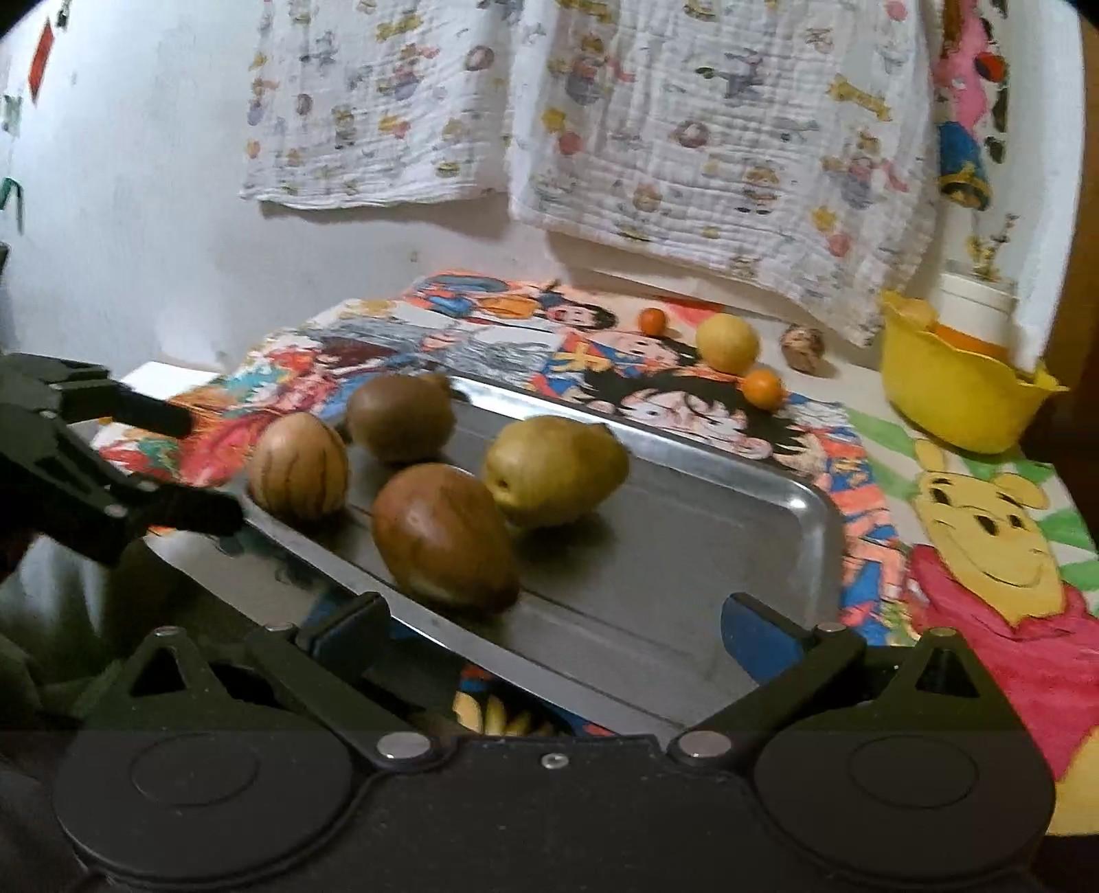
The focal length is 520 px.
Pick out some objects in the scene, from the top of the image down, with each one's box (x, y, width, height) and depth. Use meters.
- white printed curtain: [242, 0, 696, 343]; 0.411 m
- white plastic container: [932, 262, 85, 100]; 0.324 m
- yellow bowl: [881, 293, 187, 161]; 0.327 m
- round yellow fruit: [896, 299, 41, 31]; 0.394 m
- small orange fruit: [638, 307, 30, 30]; 0.512 m
- round yellow fruit: [696, 313, 64, 62]; 0.431 m
- round brown fruit: [780, 324, 45, 50]; 0.463 m
- small orange fruit: [741, 369, 43, 43]; 0.379 m
- round brown fruit: [346, 374, 109, 90]; 0.269 m
- metal tray: [247, 376, 596, 364]; 0.211 m
- striped brown fruit: [247, 413, 101, 109]; 0.218 m
- round yellow fruit: [481, 416, 149, 113]; 0.227 m
- round brown fruit: [372, 463, 148, 150]; 0.184 m

